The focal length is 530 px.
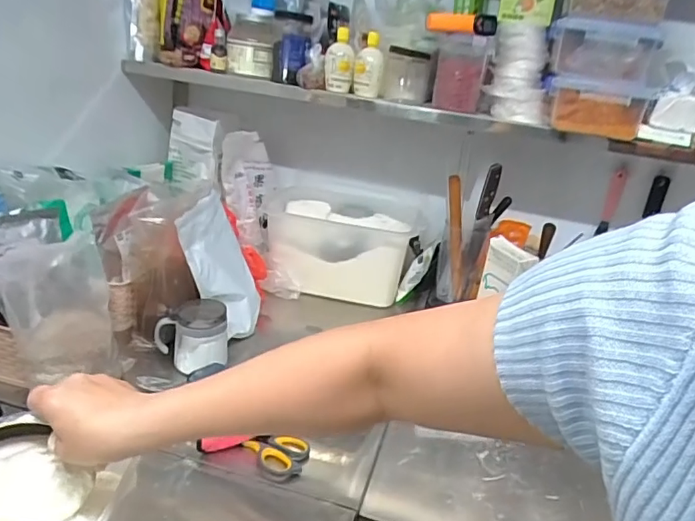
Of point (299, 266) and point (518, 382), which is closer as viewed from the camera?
point (518, 382)

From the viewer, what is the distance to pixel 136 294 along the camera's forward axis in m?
0.954

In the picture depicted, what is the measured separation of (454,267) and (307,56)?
55.0cm

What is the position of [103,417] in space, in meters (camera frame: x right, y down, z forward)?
(-0.195, 0.125, 0.428)

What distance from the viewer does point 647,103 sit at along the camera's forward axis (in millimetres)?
881

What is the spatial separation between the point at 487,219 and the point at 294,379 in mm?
829

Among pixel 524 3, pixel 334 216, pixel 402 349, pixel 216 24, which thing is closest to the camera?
pixel 402 349

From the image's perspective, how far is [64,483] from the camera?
19.04 inches

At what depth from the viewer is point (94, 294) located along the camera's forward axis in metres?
0.771

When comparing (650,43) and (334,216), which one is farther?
(334,216)

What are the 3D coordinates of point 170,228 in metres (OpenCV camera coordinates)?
(-0.285, -0.052, 0.861)

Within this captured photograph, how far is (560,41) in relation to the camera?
0.888m

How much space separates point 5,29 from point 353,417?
1274 millimetres

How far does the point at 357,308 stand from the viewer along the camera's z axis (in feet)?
3.995

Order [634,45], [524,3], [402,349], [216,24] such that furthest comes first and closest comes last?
[216,24] → [524,3] → [634,45] → [402,349]

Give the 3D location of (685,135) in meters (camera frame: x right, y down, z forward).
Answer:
(0.583, -0.216, 0.894)

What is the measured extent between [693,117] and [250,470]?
0.901 meters

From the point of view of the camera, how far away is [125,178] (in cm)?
112.0

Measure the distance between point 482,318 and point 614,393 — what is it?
0.308 ft

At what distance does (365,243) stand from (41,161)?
3.211 feet

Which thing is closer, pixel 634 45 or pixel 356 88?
pixel 634 45

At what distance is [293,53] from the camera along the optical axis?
1.042m

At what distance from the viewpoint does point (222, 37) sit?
3.515 feet
